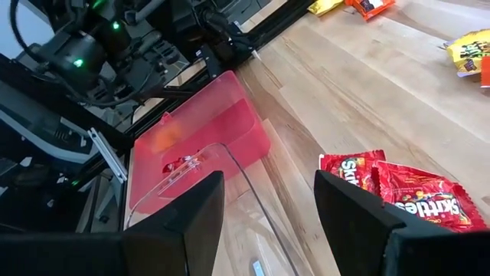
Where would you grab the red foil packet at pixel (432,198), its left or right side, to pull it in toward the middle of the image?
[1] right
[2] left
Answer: 2
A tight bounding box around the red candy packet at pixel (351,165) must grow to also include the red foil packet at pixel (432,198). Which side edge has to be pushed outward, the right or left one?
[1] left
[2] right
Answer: 2
